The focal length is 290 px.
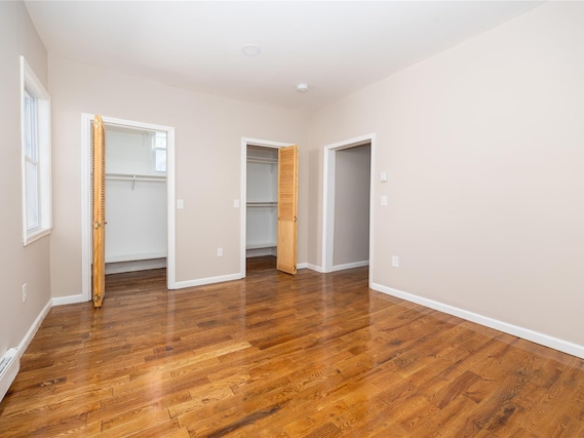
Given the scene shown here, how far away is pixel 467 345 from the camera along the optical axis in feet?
7.72

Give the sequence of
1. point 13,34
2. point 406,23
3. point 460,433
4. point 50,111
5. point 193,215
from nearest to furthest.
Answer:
1. point 460,433
2. point 13,34
3. point 406,23
4. point 50,111
5. point 193,215

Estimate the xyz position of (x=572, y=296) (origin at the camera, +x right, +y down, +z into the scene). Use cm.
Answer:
(208, 58, 225)

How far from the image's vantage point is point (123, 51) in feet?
9.44

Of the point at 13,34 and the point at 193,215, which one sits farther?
the point at 193,215

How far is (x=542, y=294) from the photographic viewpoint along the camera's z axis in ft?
7.86

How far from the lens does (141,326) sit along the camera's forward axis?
2.58 meters

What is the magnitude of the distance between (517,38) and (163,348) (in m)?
3.76

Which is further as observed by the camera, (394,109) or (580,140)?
(394,109)

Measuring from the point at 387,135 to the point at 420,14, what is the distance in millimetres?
1372

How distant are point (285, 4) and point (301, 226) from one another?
3236mm

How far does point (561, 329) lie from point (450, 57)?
8.39 ft

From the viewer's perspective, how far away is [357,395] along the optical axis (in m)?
1.70

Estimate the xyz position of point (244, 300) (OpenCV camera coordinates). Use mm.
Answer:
(-550, 937, 3377)

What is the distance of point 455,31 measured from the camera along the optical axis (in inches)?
103

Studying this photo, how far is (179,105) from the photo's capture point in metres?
3.73

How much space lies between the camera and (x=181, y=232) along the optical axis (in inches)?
149

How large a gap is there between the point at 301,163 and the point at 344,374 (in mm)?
3570

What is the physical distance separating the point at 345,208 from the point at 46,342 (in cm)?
400

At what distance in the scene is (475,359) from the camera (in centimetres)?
214

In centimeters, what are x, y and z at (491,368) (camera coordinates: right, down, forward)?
(134, 101, 203)

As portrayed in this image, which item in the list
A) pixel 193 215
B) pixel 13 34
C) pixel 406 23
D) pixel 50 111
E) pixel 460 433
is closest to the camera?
pixel 460 433
